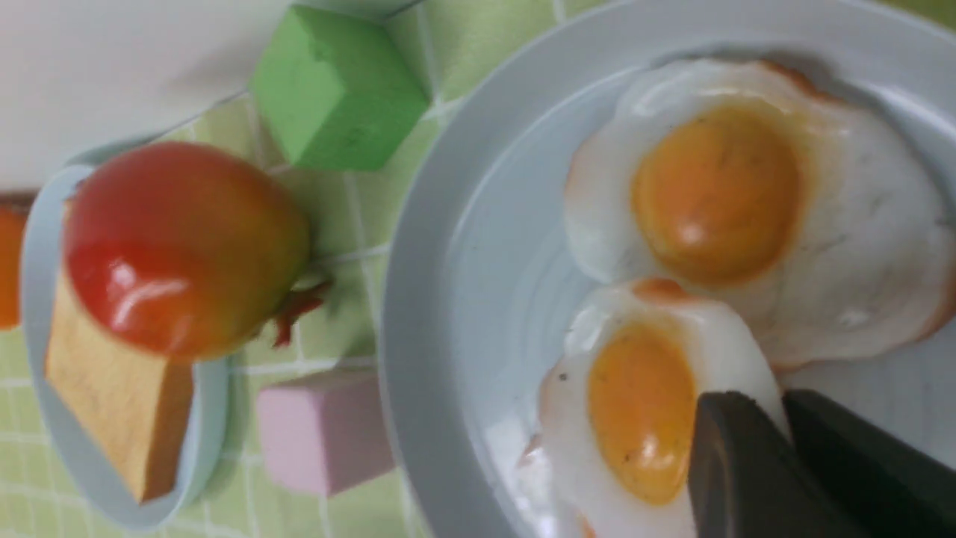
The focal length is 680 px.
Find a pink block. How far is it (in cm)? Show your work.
Pixel: (326, 453)
Endpoints: (311, 375), (335, 493)
Size in the image = √((335 - 311)² + (493 - 375)²) = 120 px
Physical size ≈ 4.1 cm
Depth = focal length × physical size / size in the image = 680 × 4.1 / 120 = 23.2 cm
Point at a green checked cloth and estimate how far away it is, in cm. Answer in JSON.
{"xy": [456, 36], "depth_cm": 20.7}
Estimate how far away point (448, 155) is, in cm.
19.4
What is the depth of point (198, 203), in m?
0.212
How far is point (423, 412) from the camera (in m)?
0.218
